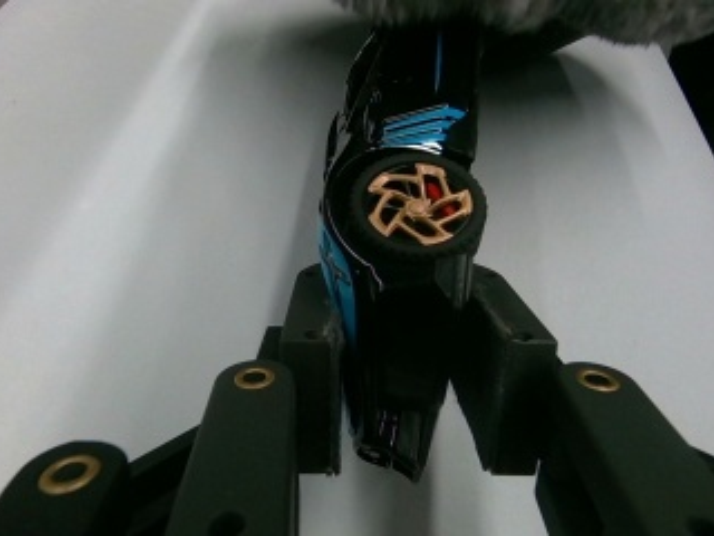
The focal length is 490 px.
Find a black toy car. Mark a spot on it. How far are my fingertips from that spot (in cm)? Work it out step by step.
Where the fingertips would meet: pixel (393, 300), depth ≈ 11.4 cm
Black toy car: pixel (402, 206), depth ≈ 8.2 cm
Forward = object depth − fingertip depth = 8.2 − 11.4 = -3.2 cm
Right of the fingertips ≈ -0.1 cm
Down from the fingertips ≈ -1.8 cm
Distance = √(forward² + right² + down²) = √((-3.2)² + (-0.1)² + (-1.8)²) = 3.7 cm
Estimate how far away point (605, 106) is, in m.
0.20
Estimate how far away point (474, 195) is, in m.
0.08
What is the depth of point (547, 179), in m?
0.17
